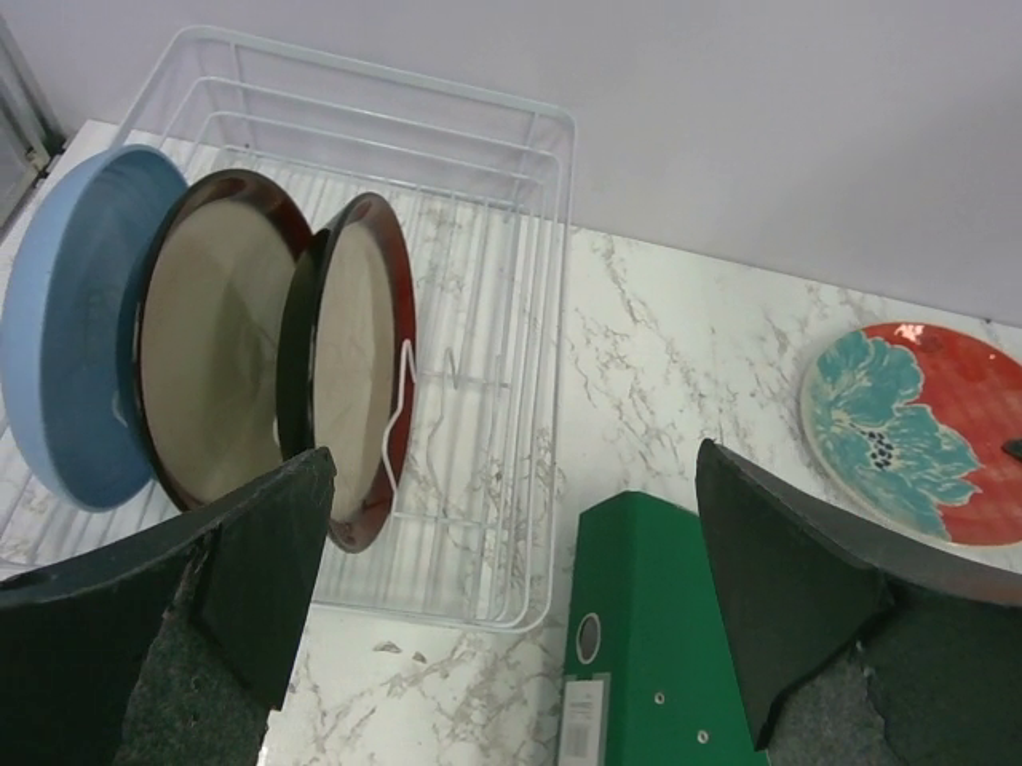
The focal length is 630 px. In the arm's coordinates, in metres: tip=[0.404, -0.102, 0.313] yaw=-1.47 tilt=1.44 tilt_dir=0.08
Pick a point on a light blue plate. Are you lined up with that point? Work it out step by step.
Light blue plate: pixel (66, 366)
Where the gripper would land if lowered vertically: (420, 654)
Gap right in the image ≈ -0.185 m
Gap up in the image ≈ 0.097 m
Image right, in the arm's axes = (cos(yaw), sin(yaw)) = (cos(-1.47), sin(-1.47)) = (0.101, -0.995)
Image up, in the arm's axes = (-sin(yaw), cos(yaw)) = (0.995, 0.101)
Move = gap right × image right + gap up × image up = -0.185 × (0.101, -0.995) + 0.097 × (0.995, 0.101) = (0.078, 0.194) m
New position = tip + move = (0.404, -0.102) + (0.078, 0.194) = (0.482, 0.092) m
Length of the move = √(0.078² + 0.194²) = 0.209 m
Lined up (within 0.02 m)? 0.209 ≥ 0.02, so no
